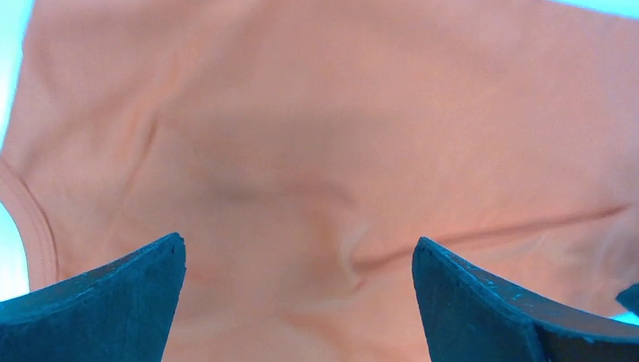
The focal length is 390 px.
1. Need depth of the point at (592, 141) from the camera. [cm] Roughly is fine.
38
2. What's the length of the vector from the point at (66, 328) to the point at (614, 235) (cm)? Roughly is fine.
50
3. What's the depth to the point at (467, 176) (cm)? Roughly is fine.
32
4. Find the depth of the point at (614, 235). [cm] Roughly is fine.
41
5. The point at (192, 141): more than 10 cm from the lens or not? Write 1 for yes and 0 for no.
1
